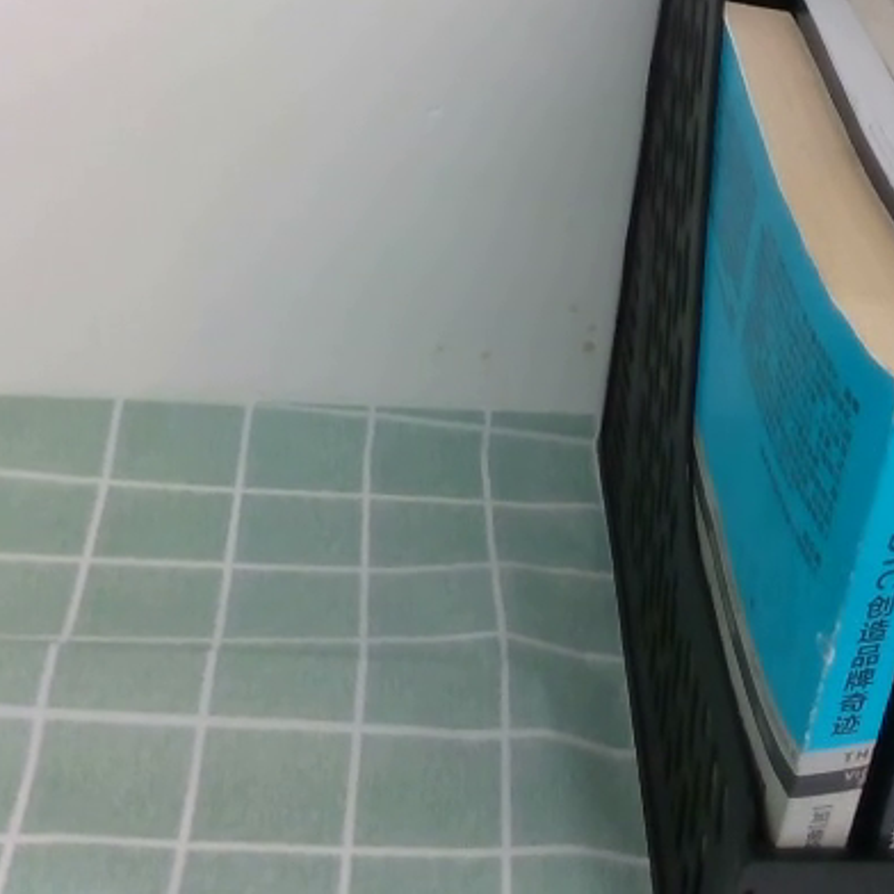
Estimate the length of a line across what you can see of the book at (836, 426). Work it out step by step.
Actual size ≈ 17.6 cm
Edge pixels: (809, 844), (855, 157)
Size in the image = √((855 - 809)² + (844 - 157)²) = 689 px
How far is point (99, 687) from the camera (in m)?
0.476
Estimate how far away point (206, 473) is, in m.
0.581
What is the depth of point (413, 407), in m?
0.633
